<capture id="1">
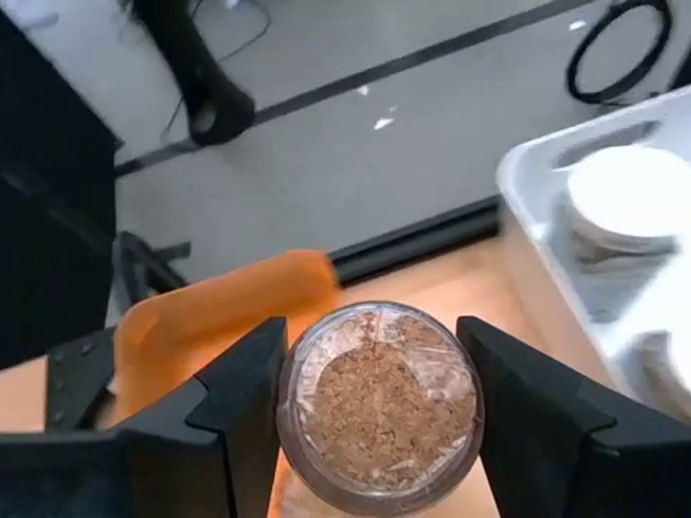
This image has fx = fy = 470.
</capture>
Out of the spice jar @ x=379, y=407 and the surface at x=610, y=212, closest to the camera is the spice jar @ x=379, y=407.
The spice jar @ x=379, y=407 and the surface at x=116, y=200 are 1697 mm apart.
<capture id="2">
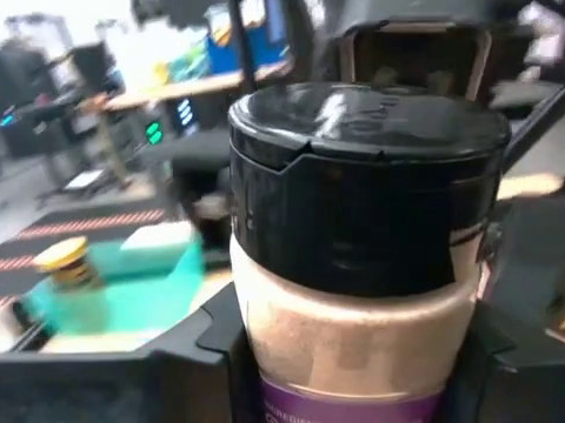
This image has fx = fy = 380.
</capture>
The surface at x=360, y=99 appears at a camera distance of 63 mm.
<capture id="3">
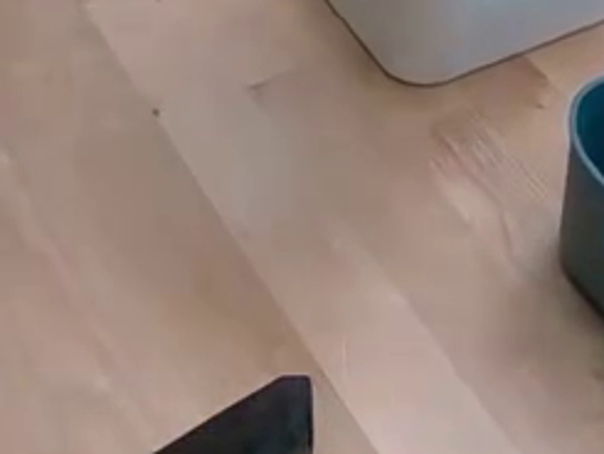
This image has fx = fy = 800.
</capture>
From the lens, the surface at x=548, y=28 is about 413 mm away.
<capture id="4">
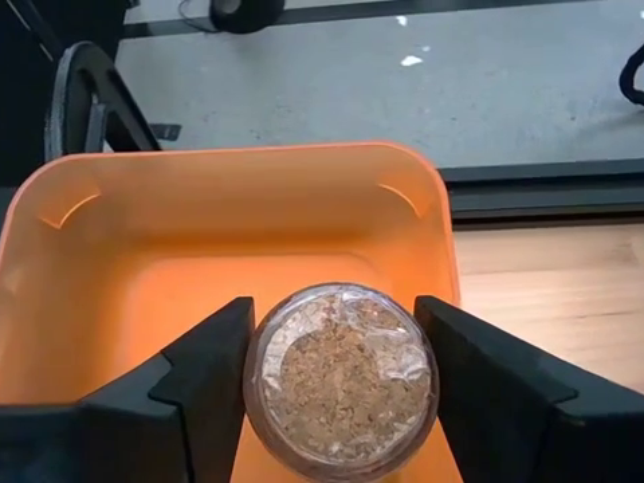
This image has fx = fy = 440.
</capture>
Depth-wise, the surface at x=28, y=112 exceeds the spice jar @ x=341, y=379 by 892 mm.
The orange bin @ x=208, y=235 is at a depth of 180 mm.
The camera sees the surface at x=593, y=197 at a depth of 177 mm.
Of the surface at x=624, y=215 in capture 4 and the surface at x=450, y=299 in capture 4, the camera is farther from the surface at x=624, y=215 in capture 4.
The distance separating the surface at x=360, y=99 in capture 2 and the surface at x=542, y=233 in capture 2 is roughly 97 mm.
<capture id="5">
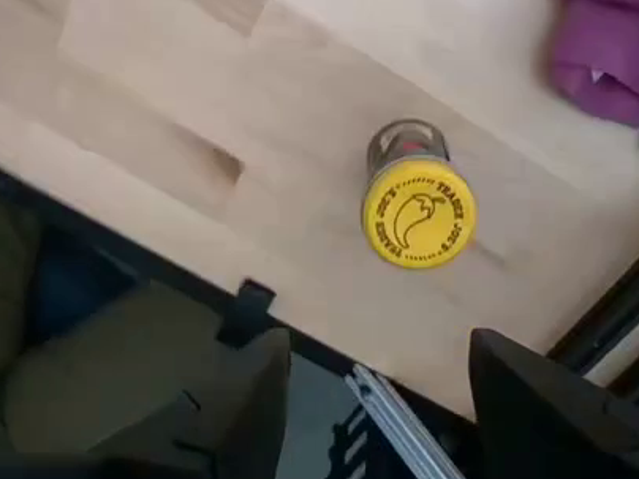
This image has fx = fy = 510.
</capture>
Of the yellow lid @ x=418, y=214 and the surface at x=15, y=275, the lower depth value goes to the yellow lid @ x=418, y=214.
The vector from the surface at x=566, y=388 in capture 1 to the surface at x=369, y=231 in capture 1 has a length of 1241 mm.
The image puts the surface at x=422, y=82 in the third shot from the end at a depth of 411 mm.
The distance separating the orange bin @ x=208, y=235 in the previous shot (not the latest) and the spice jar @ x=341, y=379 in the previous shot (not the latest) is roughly 115 mm.
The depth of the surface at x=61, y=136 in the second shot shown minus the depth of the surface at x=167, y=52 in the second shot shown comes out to 2117 mm.
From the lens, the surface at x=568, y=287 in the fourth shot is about 180 mm away.
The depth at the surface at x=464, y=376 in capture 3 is 319 mm.
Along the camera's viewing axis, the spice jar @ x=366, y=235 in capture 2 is 46 mm out.
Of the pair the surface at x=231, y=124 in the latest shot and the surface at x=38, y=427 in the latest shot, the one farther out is the surface at x=38, y=427 in the latest shot.
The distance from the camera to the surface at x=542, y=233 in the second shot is 122 mm.
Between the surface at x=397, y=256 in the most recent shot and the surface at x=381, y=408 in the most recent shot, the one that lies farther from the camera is the surface at x=381, y=408 in the most recent shot.
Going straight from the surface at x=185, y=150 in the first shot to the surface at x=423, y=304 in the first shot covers 1500 mm.
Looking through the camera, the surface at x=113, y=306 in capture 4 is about 168 mm away.
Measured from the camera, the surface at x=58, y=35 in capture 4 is 1078 mm away.
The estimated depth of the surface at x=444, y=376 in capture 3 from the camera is 320 mm.
